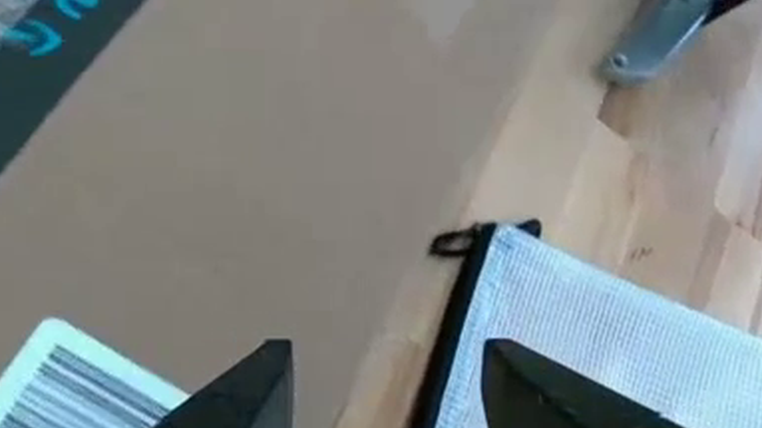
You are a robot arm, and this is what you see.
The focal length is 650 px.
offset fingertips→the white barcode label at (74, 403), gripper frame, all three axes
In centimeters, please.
left: 6.7 cm, then down: 2.2 cm, then forward: 2.4 cm
